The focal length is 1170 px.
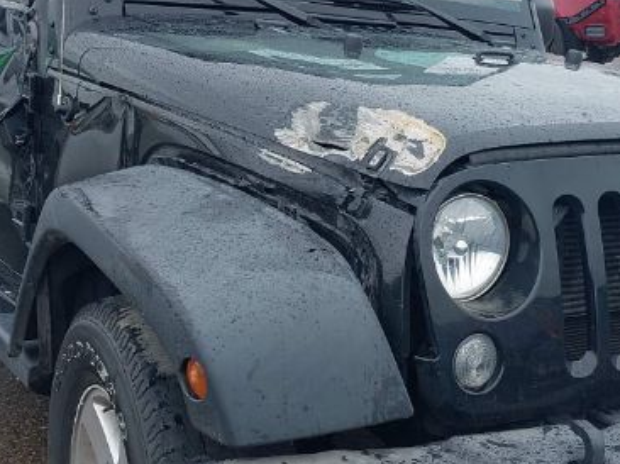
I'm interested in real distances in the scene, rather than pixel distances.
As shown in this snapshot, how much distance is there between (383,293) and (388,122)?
37 cm

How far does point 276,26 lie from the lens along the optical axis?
127 inches

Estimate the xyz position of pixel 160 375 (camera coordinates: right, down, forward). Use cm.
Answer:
(-29, 28, 230)

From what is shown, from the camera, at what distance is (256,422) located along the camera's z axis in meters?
2.01

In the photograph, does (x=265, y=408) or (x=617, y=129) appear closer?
(x=265, y=408)

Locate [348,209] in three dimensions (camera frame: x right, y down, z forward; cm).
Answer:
(8, -5, 229)

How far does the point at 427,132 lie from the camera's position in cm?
228

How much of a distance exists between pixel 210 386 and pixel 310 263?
0.32 metres

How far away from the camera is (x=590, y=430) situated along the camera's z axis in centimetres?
217

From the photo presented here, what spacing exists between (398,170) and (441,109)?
267mm

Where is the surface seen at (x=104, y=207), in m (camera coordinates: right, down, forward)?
(-0.44, -0.05, 2.51)

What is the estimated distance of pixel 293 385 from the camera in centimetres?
204

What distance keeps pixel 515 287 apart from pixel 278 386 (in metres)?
0.55

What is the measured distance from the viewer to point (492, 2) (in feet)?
12.3

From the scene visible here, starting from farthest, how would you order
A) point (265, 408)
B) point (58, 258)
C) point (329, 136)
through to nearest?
point (58, 258)
point (329, 136)
point (265, 408)

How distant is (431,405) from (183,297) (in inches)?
20.3

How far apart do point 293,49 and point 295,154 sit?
65cm

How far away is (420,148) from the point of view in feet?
7.37

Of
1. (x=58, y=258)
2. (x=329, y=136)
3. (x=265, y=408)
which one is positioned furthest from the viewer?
(x=58, y=258)

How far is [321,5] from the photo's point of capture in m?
3.31

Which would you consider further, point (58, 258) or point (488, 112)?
point (58, 258)

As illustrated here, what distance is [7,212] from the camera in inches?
142

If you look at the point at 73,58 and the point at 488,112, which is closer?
the point at 488,112
